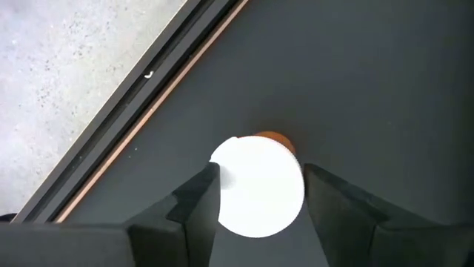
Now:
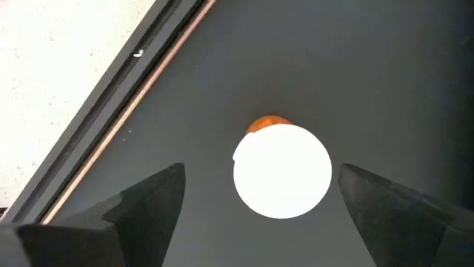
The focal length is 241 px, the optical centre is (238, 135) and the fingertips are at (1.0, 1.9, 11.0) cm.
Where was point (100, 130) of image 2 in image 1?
[107, 147]
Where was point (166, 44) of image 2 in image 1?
[176, 64]
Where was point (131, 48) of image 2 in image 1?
[141, 69]
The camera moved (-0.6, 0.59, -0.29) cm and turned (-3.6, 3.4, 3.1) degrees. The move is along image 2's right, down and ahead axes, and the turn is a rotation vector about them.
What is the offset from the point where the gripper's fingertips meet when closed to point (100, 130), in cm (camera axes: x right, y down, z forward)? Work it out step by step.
Same point in image 1: (107, 147)
Lens distortion: small, but there's too little parallax to triangulate reliably
Depth ~ 15.7 cm
Right of the camera = (x - centre x) * depth / focal length = (100 - 238) * 15.7 / 241 = -9.0 cm
Down from the camera = (y - centre y) * depth / focal length = (130 - 135) * 15.7 / 241 = -0.3 cm
From the fingertips = (right, down, depth) - fingertips = (-9.0, -0.3, 15.7) - (1.0, 1.9, 11.0) = (-10.0, -2.2, 4.7) cm
Between the fingers? no
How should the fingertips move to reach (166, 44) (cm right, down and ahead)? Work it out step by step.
Same point in image 1: (176, 64)
Lens distortion: small
With the camera's turn undone = (176, 64) rotated by (3.6, -3.4, -3.1) degrees = (155, 50)
Disparity in x = 155 - 166 = -11 px
Pixels from centre = 155 - 238 = -83 px
Depth = (focal length * move right - pixels from centre * move ahead) / disparity = (241 * (-0.6) - (-83) * (-0.29)) / (-11) = (-144.6 - 24.07) / (-11) = -168.67 / (-11) = 15.3 cm
Right of the camera = (x - centre x) * depth / focal length = (166 - 238) * 15.3 / 241 = -4.6 cm
Down from the camera = (y - centre y) * depth / focal length = (44 - 135) * 15.3 / 241 = -5.8 cm
From the fingertips = (right, down, depth) - fingertips = (-4.6, -5.8, 15.3) - (1.0, 1.9, 11.0) = (-5.6, -7.7, 4.3) cm
Between the fingers? no
